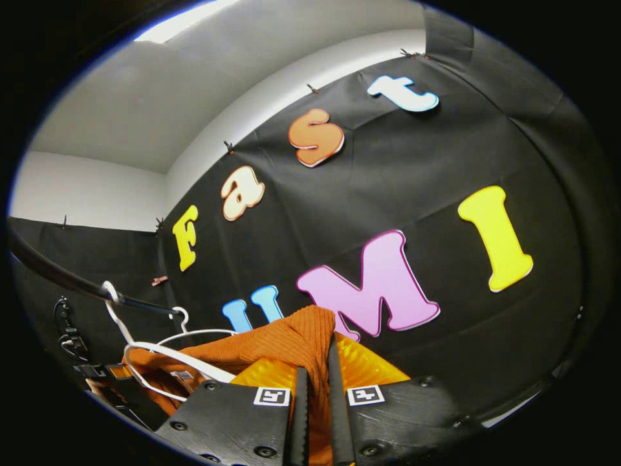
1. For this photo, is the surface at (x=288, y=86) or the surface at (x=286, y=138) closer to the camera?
the surface at (x=286, y=138)
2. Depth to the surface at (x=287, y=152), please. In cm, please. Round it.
72 cm
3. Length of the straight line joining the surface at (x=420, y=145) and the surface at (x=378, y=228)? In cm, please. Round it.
31 cm
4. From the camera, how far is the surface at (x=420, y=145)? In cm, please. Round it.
50 cm
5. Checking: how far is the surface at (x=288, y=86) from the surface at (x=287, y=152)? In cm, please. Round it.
107 cm
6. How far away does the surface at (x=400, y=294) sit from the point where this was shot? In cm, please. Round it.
47 cm
